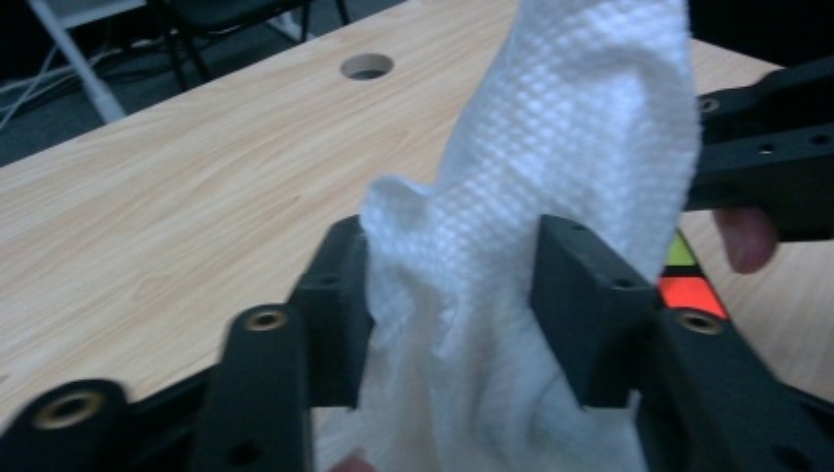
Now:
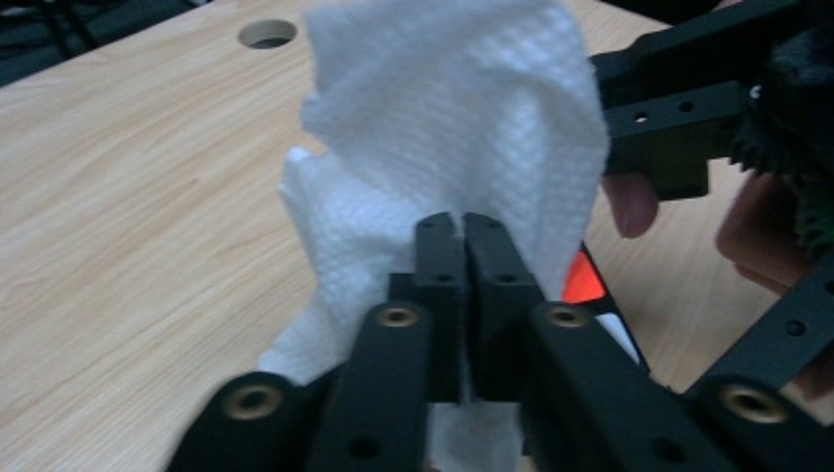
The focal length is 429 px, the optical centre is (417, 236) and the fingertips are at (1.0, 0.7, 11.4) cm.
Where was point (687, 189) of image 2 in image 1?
[811, 231]
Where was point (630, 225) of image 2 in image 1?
[744, 260]
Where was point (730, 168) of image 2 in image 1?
out of view
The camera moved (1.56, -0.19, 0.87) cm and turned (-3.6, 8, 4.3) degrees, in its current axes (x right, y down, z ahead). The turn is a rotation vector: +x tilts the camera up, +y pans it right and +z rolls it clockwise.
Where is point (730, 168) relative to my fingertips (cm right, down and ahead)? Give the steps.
In image 1: out of view, so can't triangulate
Depth ~ 27.7 cm
Right of the camera ~ 20.5 cm
Down from the camera ~ -4.5 cm
Offset = (right, down, depth) - fingertips = (20.5, -4.5, 27.7) - (1.0, 0.7, 11.4) = (19.5, -5.2, 16.3) cm
Would the fingertips close on that exact spot? no
